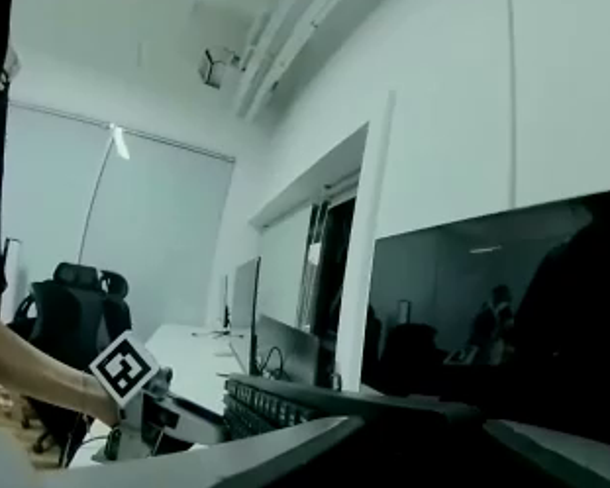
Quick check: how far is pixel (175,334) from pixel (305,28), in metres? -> roughly 2.33 m
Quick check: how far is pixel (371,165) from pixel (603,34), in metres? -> roughly 0.75 m
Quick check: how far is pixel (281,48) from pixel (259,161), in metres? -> roughly 1.27 m
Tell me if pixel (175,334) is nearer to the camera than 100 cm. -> no
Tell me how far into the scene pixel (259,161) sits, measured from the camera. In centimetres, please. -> roughly 329 cm
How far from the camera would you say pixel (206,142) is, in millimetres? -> roughly 3145 mm
